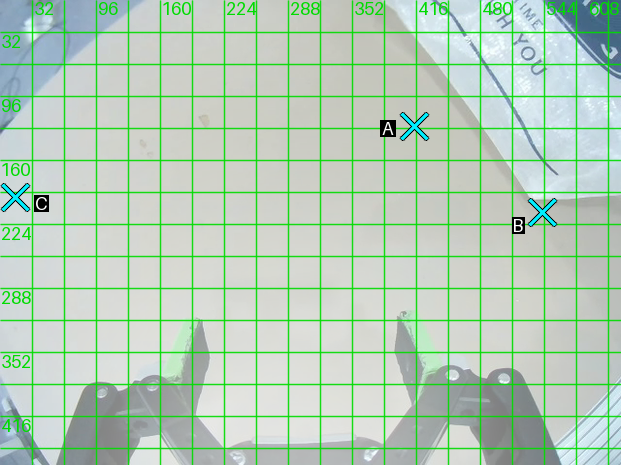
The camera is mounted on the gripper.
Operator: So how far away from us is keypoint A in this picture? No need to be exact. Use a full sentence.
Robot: Judging by eye, keypoint A is 25 centimetres from the camera.
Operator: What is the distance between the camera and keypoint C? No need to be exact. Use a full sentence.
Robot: The distance from the camera to keypoint C comes out to 28 centimetres.
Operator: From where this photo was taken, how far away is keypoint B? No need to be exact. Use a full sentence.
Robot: The distance from the camera to keypoint B is 23 centimetres.
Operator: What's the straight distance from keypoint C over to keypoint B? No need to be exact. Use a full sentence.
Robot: The estimated distance from keypoint B to keypoint C is 51 centimetres.
